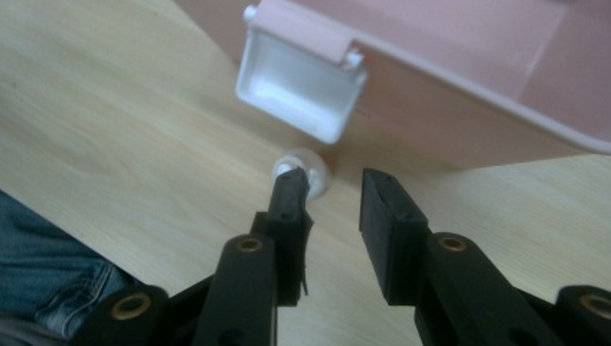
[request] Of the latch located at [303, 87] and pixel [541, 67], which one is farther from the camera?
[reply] Pixel [541, 67].
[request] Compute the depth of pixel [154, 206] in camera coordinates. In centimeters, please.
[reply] Around 22.7 cm.
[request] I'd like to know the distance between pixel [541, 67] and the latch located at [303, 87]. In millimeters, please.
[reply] Around 167 mm.
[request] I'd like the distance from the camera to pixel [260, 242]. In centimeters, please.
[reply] Around 7.1 cm.
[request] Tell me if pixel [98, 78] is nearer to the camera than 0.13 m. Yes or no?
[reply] No.
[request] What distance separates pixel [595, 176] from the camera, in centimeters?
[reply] Around 18.7 cm.
